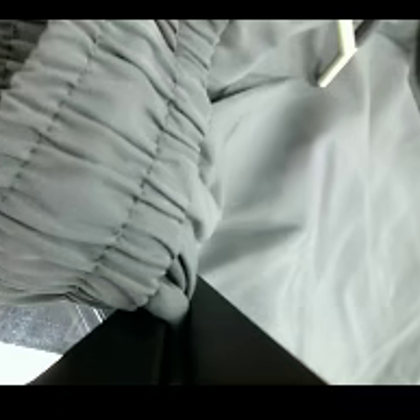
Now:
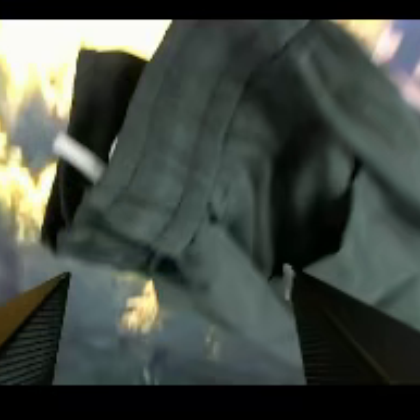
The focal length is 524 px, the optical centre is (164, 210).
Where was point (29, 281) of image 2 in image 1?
out of view
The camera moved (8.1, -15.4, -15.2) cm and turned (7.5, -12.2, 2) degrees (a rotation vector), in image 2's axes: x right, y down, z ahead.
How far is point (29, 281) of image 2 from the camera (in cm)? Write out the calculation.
Match in image 1: out of view, so can't triangulate
Depth by eye ≈ 29.0 cm
